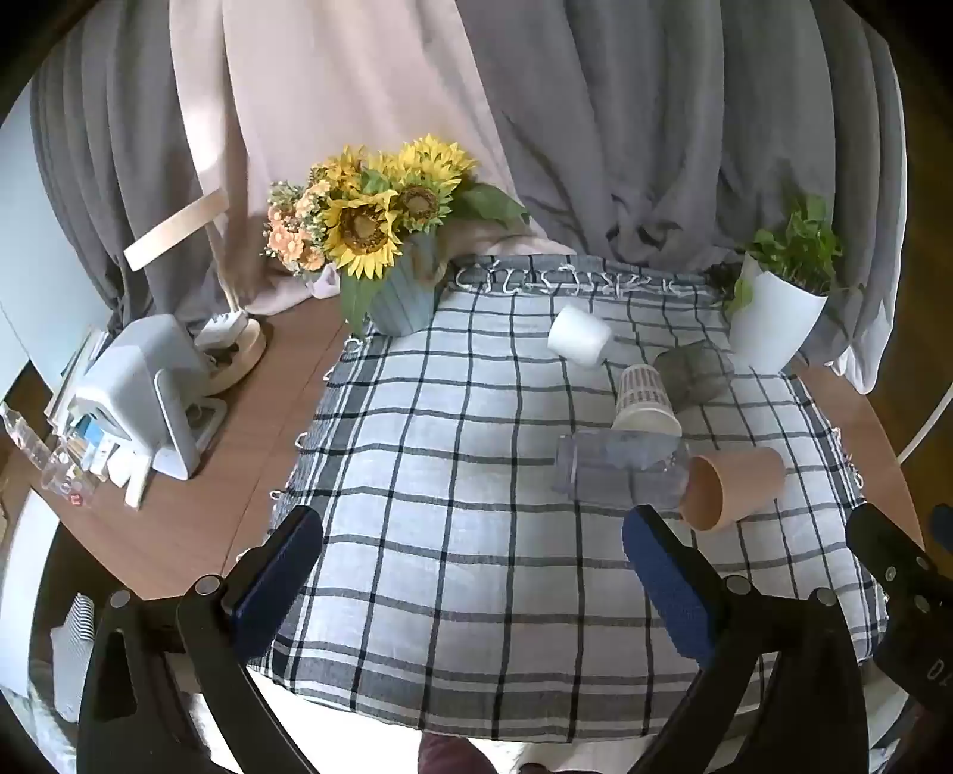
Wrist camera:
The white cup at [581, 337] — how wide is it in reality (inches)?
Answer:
2.7 in.
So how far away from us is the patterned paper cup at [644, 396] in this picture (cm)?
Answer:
32.5 cm.
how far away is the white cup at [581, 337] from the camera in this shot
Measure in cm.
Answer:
41.3 cm.
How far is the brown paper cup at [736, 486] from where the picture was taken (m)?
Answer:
0.246 m.
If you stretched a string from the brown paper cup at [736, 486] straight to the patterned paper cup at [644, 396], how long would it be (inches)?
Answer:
4.9 in.
